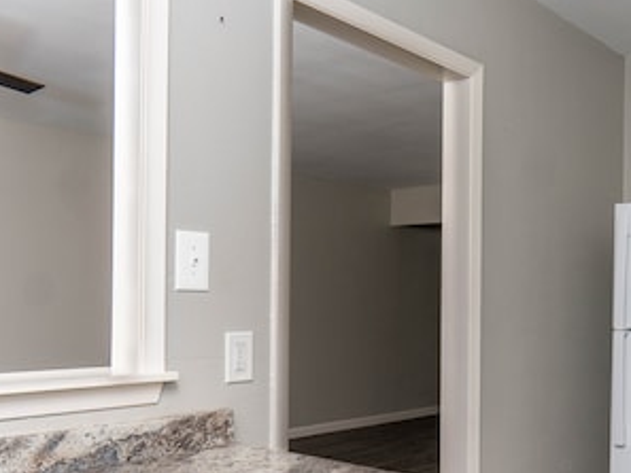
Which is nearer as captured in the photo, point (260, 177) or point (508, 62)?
point (260, 177)

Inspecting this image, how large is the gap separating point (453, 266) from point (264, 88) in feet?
3.21

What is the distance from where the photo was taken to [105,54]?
5.57 feet

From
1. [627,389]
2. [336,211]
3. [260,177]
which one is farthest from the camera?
[336,211]

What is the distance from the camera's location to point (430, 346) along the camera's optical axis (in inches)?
317

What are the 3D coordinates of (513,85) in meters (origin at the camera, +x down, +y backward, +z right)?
(-0.55, -2.76, 0.73)

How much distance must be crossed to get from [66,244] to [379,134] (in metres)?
3.67

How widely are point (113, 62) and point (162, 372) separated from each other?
66 cm

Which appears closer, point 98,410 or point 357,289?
point 98,410

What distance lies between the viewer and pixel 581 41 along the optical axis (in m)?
3.16

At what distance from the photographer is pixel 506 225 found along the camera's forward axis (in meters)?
2.70

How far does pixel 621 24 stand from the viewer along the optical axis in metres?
3.07

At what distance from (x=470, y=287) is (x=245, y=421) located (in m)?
1.03

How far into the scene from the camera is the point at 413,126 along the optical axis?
4.82 m

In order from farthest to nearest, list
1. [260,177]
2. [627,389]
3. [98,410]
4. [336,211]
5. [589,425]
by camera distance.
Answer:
[336,211] → [589,425] → [627,389] → [260,177] → [98,410]

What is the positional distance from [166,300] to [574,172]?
1.99 m

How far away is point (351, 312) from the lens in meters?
7.30

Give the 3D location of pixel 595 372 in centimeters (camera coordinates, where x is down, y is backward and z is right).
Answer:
(60, -315, 124)

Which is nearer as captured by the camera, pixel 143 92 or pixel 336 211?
pixel 143 92

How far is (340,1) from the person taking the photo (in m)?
2.13

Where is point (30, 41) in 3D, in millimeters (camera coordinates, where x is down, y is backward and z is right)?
(-370, -1616, -537)

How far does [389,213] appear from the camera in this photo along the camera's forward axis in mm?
7709

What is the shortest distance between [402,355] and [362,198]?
5.58 feet
